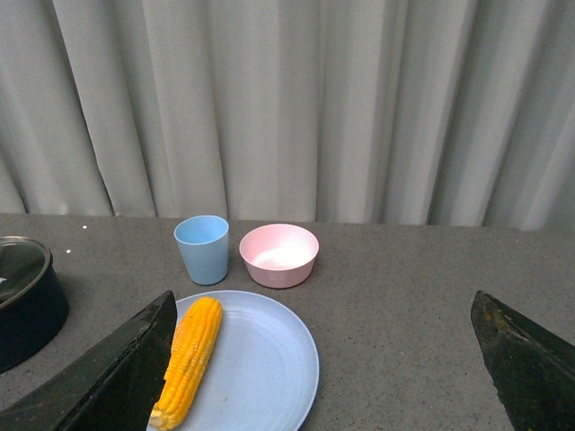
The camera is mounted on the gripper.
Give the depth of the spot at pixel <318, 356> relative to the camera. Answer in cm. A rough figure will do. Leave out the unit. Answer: 42
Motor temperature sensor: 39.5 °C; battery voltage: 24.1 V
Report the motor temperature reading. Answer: The motor temperature is 39.5 °C.
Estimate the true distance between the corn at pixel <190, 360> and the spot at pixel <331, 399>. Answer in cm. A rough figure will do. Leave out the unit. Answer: 15
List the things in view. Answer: In view are an ear of corn, a pale plate, a blue cup, a pink bowl, a dark pot, a dark table, a grey curtain and two black gripper fingers.
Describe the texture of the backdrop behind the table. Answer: The backdrop is a plain grey curtain hanging in soft vertical folds.
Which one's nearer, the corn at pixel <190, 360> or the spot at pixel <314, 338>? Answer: corn at pixel <190, 360>
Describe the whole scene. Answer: A few kitchen items sit on a dark tabletop in front of a grey curtain, mostly on the left side. A yellow ear of corn lies on a pale plate, with a blue cup and a pink bowl behind it and a dark pot at the left edge. The robot's black gripper fingers reach in from both sides of the lower part of the view.
